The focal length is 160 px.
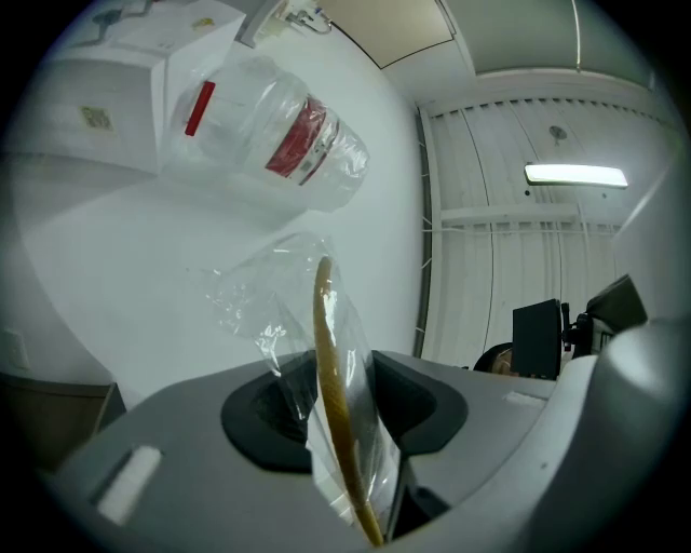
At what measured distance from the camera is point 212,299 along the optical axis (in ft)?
1.11

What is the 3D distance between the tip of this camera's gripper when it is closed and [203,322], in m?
0.42

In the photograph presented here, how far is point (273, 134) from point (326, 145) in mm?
113

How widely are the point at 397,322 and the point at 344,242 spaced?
77.1cm

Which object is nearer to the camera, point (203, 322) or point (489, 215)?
point (203, 322)

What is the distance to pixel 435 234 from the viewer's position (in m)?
1.55

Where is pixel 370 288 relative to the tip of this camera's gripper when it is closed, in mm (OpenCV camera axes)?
(133, 13, 749)

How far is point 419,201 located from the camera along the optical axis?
5.216 ft

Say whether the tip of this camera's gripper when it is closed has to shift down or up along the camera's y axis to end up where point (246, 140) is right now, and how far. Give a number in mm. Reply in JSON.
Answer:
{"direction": "up", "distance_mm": 306}

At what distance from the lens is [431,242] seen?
160.0 cm

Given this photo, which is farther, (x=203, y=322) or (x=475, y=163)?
(x=475, y=163)

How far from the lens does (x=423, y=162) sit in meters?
1.74

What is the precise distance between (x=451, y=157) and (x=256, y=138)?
7.876 feet

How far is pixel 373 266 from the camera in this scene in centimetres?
87.0

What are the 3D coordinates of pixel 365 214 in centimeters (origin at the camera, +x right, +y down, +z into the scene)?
(10.9, -32.2, 81.3)

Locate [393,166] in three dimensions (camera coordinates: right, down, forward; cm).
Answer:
(38.5, -86.0, 111.3)

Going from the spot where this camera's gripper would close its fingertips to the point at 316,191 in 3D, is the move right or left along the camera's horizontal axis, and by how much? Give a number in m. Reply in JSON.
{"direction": "left", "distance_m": 0.079}

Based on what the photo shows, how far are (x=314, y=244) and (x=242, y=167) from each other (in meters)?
0.33

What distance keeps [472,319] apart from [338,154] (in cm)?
176.9

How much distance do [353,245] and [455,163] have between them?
6.589ft

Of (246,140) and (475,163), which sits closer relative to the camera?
(246,140)

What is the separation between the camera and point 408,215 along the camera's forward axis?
1305 millimetres

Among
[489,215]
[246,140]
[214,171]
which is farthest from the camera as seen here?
[489,215]

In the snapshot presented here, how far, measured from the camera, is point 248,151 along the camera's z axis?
246 mm

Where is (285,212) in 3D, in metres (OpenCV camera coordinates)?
(-0.186, -0.203, 0.481)

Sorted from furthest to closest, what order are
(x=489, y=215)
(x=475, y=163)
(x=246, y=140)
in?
(x=475, y=163) → (x=489, y=215) → (x=246, y=140)

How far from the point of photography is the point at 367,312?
843mm
